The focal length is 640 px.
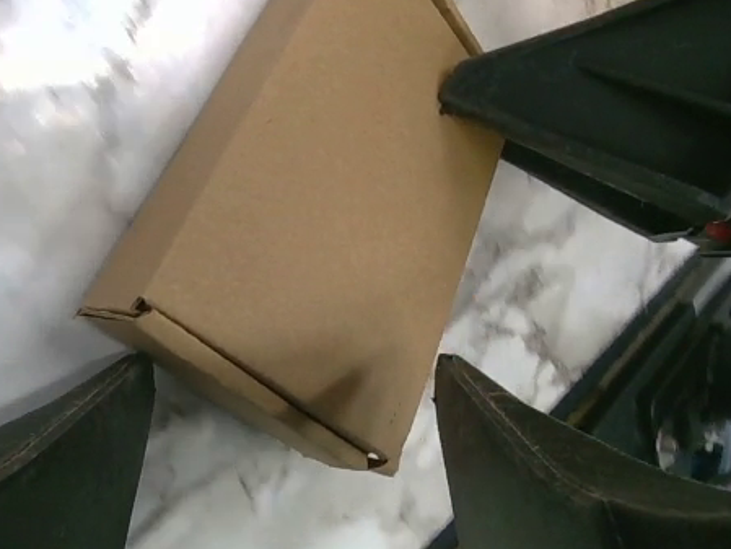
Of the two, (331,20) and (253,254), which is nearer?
(253,254)

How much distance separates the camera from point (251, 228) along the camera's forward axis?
13.9 centimetres

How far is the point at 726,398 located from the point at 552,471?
1.311 feet

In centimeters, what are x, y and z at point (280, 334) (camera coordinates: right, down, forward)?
(-1.9, 1.4, 14.3)

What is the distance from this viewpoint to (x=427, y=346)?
18.2 cm

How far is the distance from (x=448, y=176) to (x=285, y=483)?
10.3 centimetres

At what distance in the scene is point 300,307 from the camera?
0.483ft

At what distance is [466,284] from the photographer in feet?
0.82

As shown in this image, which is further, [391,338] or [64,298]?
[391,338]

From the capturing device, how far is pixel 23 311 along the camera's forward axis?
0.13m

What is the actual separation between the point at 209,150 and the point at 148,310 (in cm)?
4.1

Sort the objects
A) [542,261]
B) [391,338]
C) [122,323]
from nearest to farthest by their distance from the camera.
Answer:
[122,323] < [391,338] < [542,261]

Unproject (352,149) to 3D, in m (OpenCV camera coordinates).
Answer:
(-0.004, -0.032, 0.162)

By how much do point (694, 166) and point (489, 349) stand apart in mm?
118

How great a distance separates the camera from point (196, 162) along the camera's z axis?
0.14m

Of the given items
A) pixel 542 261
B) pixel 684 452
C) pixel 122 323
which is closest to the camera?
pixel 122 323

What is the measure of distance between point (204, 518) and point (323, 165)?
98 millimetres

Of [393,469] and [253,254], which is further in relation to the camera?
[393,469]

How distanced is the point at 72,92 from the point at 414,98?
0.09 meters

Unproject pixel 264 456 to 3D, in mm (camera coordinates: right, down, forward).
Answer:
(-29, 52, 180)

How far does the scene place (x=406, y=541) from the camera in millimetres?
228

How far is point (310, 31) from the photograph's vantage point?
0.15 m

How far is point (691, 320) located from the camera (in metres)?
0.43
